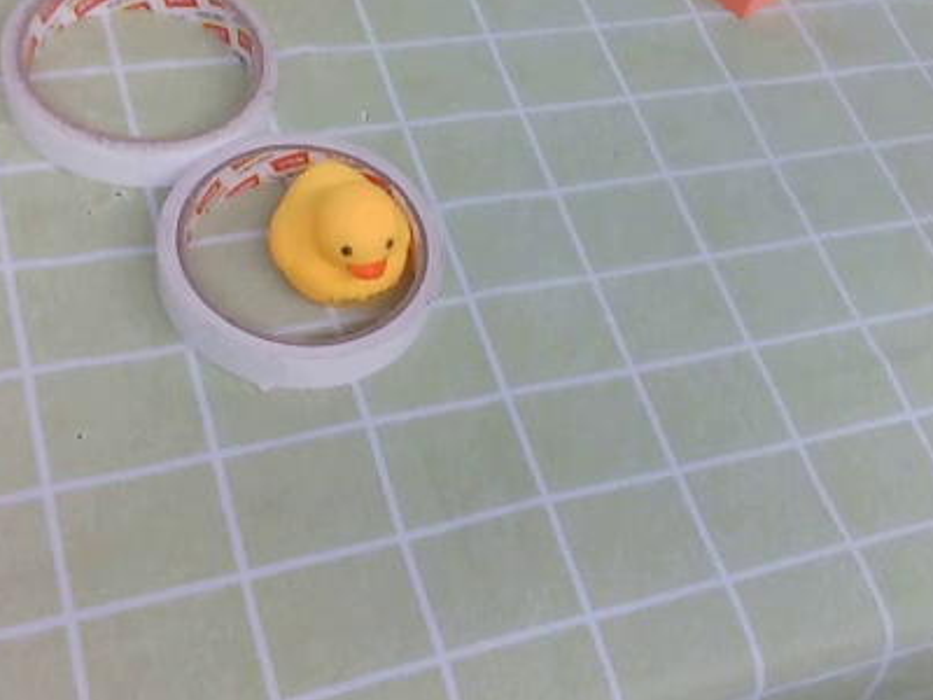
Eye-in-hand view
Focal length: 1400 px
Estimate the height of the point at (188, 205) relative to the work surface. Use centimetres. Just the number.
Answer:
1.5
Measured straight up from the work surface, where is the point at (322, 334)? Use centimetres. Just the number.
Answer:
0.0
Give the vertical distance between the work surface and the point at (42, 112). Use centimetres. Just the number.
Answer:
1.6
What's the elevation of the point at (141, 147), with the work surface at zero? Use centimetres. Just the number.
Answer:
1.7
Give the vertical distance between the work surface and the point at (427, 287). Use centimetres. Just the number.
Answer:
1.8
